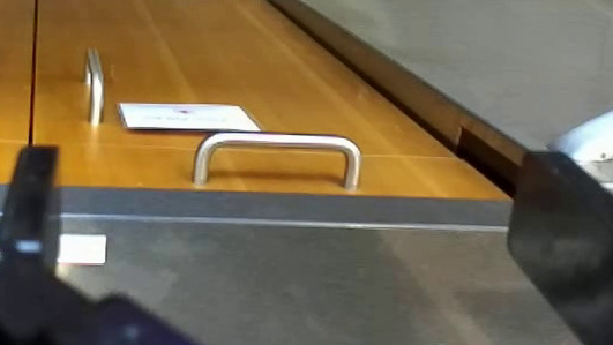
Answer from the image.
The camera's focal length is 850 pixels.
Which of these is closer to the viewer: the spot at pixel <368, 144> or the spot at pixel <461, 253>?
The spot at pixel <461, 253>.
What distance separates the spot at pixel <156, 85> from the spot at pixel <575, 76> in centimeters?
35.0 cm.
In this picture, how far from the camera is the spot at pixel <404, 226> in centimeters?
44.8 cm.
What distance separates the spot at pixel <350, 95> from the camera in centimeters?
73.7 cm.
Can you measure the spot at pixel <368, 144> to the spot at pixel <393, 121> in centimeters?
6.3 cm.
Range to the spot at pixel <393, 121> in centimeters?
68.3 cm.
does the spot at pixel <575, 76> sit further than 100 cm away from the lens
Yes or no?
No.
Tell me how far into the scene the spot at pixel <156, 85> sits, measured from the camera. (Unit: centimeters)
69.3 cm.
